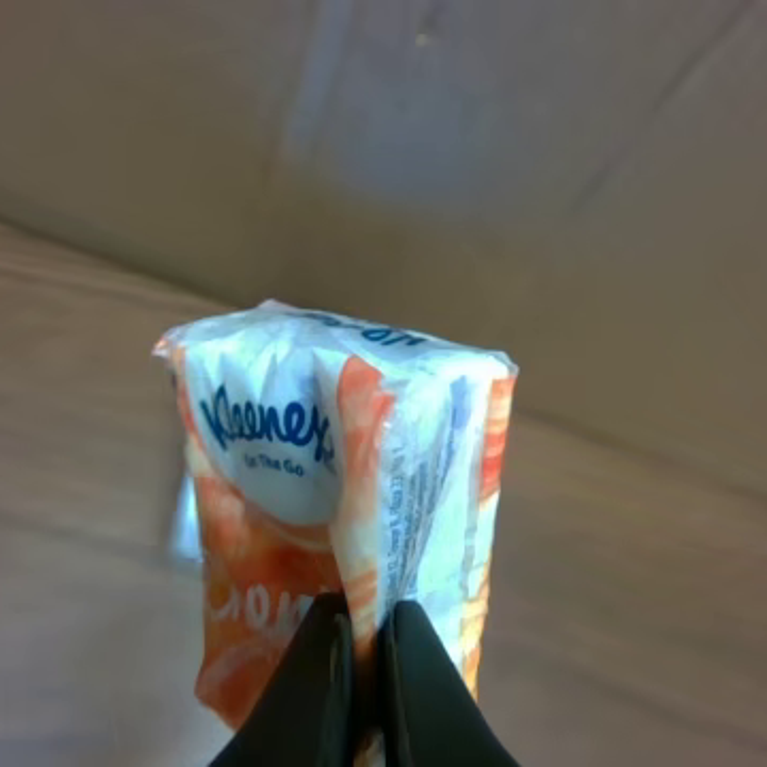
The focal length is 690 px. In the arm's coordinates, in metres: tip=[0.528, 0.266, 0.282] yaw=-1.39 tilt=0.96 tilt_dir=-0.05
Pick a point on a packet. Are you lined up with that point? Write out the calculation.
Packet: pixel (346, 412)
Spot straight below the gripper: (193, 716)
Gap right in the image ≈ -0.011 m (measured parallel to the ground, though from here the point appears right of the landing spot)
Gap up in the image ≈ 0.023 m
Image right, in the arm's axes = (cos(yaw), sin(yaw)) = (cos(-1.39), sin(-1.39)) = (0.180, -0.984)
Image up, in the arm's axes = (-sin(yaw), cos(yaw)) = (0.984, 0.180)
Move = gap right · image right + gap up · image up = -0.011 · (0.180, -0.984) + 0.023 · (0.984, 0.180) = (0.021, 0.015) m
Target = tip + move = (0.528, 0.266) + (0.021, 0.015) = (0.549, 0.281) m
Distance to move = √(0.021² + 0.015²) = 0.026 m
Lined up (within 0.02 m)? 0.026 ≥ 0.02, so no
